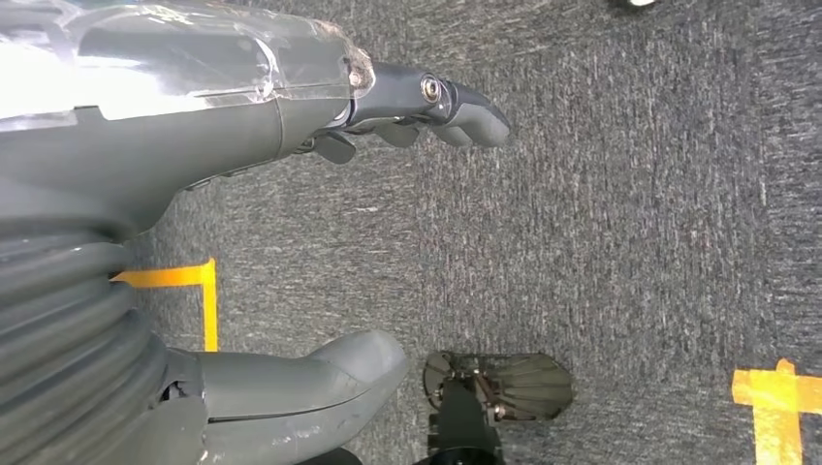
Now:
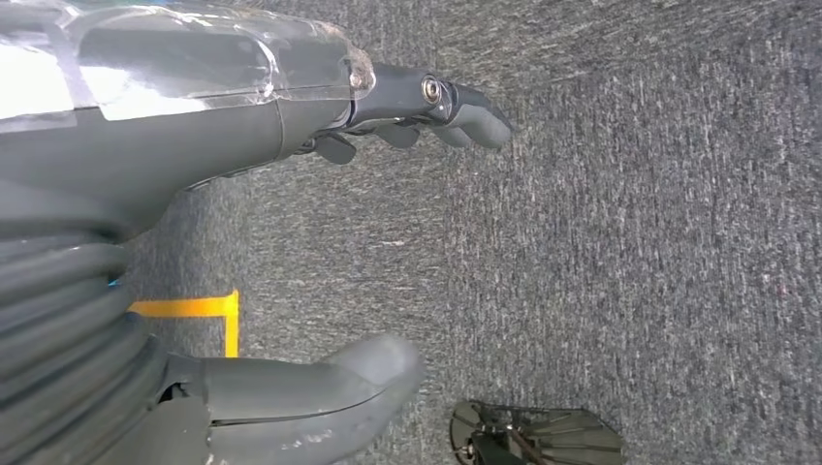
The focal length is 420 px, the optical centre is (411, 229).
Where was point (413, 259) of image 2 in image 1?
[386, 224]
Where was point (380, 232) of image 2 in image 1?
[354, 199]
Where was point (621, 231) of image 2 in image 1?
[575, 194]
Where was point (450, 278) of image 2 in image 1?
[421, 241]
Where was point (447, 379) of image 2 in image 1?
[420, 333]
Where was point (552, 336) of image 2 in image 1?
[514, 291]
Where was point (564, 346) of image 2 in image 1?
[525, 299]
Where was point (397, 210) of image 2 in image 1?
[370, 178]
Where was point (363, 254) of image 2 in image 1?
[339, 220]
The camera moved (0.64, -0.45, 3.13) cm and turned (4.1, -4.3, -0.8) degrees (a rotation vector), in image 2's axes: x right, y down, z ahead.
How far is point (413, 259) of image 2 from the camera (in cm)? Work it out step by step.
Match in image 1: (386, 224)
Lens distortion: small
With the camera's turn undone = (386, 224) rotated by (-4.1, 4.3, 0.8) degrees = (417, 254)
Parallax in y = 254 - 259 = -5 px, too small to triangulate
Depth ≈ 51.3 cm
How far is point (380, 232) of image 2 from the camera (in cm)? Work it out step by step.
Match in image 1: (354, 199)
Lens distortion: small
With the camera's turn undone = (354, 199) rotated by (-4.1, 4.3, 0.8) degrees = (386, 229)
Parallax in x = 386 - 380 = 6 px, too small to triangulate
Depth ≈ 54.5 cm
